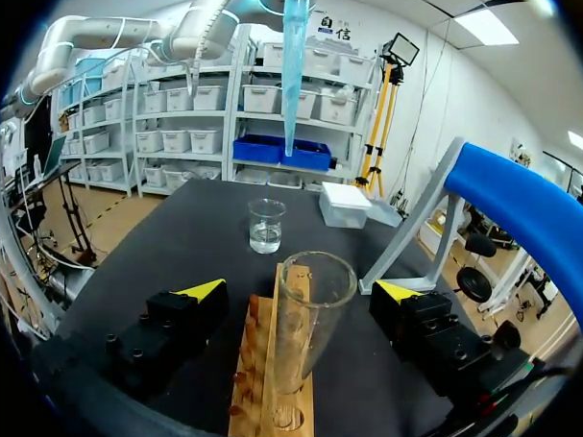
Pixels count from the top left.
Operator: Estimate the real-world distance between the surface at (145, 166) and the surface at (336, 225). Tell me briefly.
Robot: My estimate is 247 cm.
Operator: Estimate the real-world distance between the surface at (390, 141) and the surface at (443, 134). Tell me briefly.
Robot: My estimate is 87 cm.
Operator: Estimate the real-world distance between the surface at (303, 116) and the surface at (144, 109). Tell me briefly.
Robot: My estimate is 182 cm.
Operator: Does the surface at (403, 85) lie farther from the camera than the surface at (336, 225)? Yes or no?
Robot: Yes.
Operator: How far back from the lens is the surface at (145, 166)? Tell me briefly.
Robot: Its depth is about 194 cm.
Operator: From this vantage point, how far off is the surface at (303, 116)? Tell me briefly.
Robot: Around 148 cm.
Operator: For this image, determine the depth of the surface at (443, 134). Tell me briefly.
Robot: 195 cm or so.
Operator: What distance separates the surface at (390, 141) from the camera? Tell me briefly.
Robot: About 206 cm.
